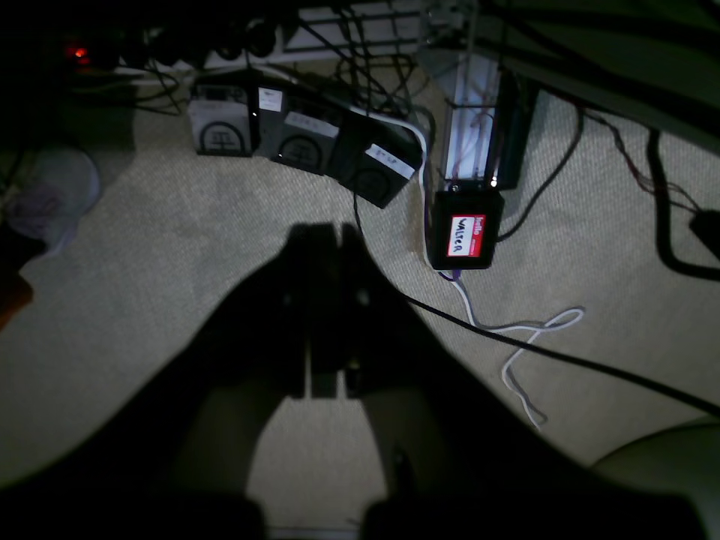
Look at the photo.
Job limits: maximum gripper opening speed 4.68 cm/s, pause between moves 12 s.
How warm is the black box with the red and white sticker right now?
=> Can't tell from a photo.
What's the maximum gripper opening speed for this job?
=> The maximum gripper opening speed is 4.68 cm/s.
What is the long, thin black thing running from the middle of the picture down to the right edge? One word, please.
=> Cable
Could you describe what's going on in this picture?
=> A dark, blurry gripper reaches up from the bottom over a beige-grey, fabric-like surface. Along the top there are several small black boxes with labels, a tangle of cables and some dark equipment, with a small red light glowing at the upper left. The lighting is dim, and a thin black cord runs across the scene to the right.
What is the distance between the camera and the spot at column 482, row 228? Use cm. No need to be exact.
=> 70 cm
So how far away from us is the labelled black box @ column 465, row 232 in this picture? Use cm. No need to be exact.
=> 70 cm
